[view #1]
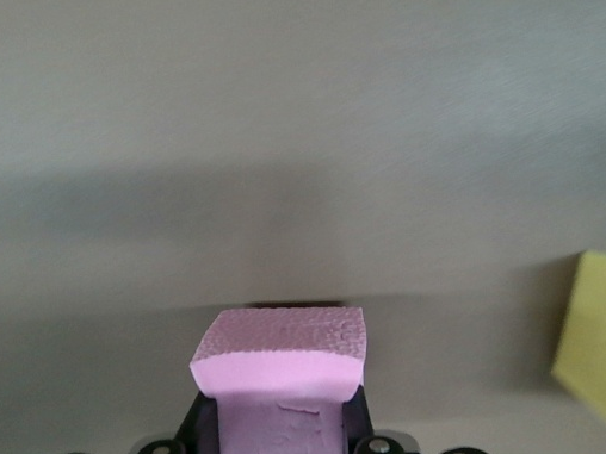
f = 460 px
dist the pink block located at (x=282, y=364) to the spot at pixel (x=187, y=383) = 9.9 centimeters
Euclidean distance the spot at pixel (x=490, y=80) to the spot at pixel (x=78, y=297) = 20.8 centimeters
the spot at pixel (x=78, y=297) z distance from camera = 21.4 centimeters
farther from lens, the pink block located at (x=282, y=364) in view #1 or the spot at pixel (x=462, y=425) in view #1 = the spot at pixel (x=462, y=425) in view #1
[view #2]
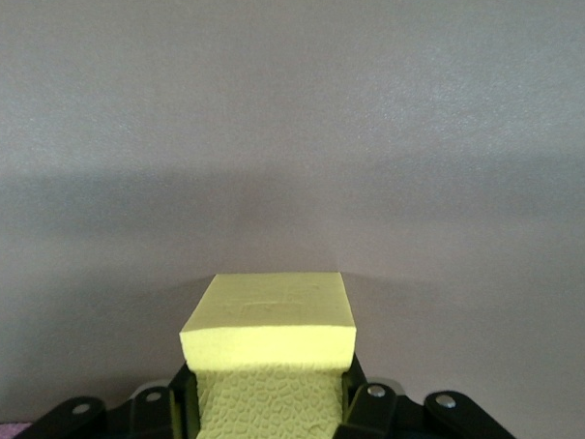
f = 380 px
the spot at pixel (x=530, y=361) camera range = 18.8 centimeters
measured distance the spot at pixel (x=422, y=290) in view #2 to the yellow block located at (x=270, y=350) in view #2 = 9.1 centimeters
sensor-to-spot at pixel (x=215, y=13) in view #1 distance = 19.4 centimeters
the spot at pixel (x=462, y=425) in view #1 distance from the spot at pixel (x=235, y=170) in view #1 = 16.2 centimeters
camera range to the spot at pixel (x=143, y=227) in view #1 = 20.8 centimeters
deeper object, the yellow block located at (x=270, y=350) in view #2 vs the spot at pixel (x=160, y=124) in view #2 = the spot at pixel (x=160, y=124) in view #2
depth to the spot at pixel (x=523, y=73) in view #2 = 16.6 centimeters
